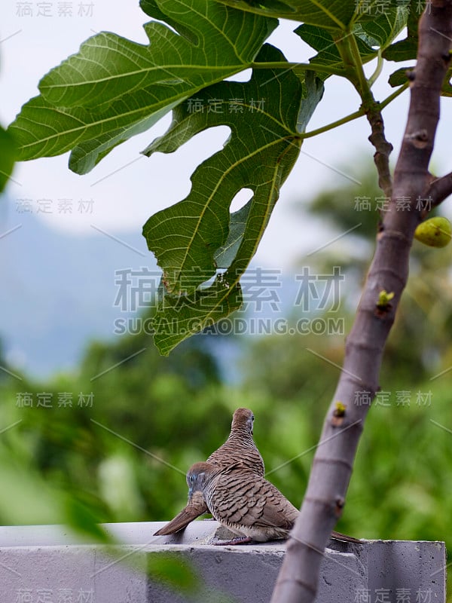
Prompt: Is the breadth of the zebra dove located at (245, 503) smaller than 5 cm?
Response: No

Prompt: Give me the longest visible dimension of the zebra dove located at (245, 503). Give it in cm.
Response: 19.5

